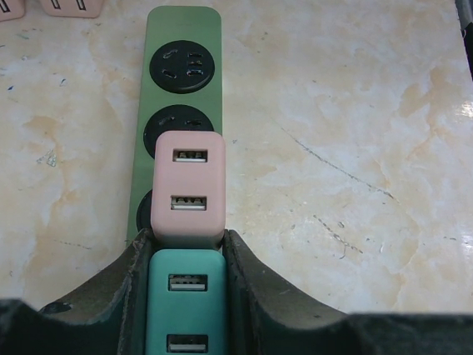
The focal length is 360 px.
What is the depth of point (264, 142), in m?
0.22
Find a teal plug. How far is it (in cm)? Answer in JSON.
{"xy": [186, 307], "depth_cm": 11.0}
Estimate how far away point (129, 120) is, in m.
0.23
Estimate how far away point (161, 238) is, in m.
0.12
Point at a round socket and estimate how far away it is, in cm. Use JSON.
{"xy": [181, 66], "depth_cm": 20.4}
